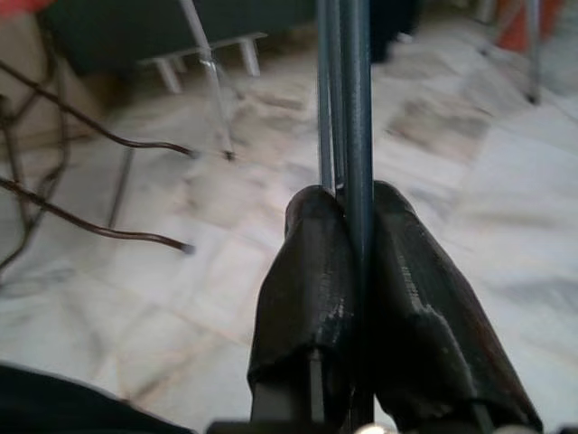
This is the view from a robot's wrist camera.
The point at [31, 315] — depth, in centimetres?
96.6 centimetres
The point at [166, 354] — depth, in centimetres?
83.3 centimetres
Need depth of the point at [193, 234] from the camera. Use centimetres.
107.1 centimetres
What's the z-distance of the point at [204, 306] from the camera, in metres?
0.896 metres
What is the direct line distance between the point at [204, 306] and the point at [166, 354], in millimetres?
134 millimetres
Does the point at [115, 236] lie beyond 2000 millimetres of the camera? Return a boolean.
false
